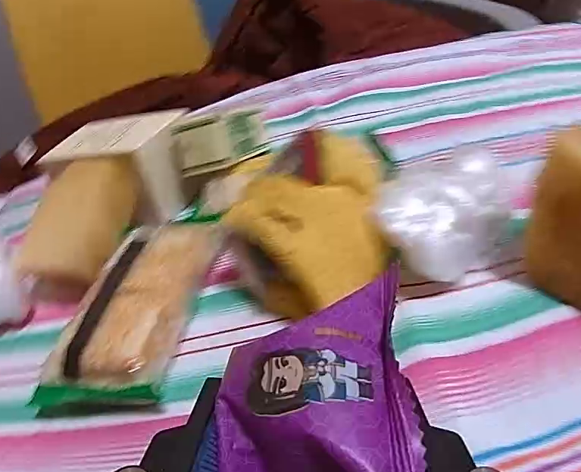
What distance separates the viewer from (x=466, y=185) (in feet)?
0.540

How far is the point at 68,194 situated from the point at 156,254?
0.254ft

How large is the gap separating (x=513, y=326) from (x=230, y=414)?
0.103m

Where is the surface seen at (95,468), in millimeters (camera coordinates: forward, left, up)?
(137, 69, -80)

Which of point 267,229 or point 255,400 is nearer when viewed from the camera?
point 255,400

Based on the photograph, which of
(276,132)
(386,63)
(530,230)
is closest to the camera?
(530,230)

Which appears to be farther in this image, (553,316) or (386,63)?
(386,63)

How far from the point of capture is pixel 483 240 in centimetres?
16.2

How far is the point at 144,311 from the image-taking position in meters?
0.170

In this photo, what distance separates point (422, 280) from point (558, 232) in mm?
58

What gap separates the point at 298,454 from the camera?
0.082 meters

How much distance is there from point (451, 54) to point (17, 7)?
0.872m

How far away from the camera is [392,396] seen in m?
0.086

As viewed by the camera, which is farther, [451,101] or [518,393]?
[451,101]

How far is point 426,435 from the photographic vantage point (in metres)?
0.083

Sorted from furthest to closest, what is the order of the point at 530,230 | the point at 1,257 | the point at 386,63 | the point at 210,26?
the point at 210,26
the point at 386,63
the point at 1,257
the point at 530,230

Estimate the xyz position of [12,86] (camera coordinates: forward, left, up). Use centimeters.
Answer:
(81.4, 58.1, 32.0)

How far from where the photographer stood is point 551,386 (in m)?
0.121

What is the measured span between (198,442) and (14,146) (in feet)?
3.253

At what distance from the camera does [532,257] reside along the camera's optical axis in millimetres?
153

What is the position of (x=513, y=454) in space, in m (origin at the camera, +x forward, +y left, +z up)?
(0.108, -0.062, -0.060)

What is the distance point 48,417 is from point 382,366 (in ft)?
0.477

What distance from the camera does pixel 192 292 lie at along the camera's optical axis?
0.190 m
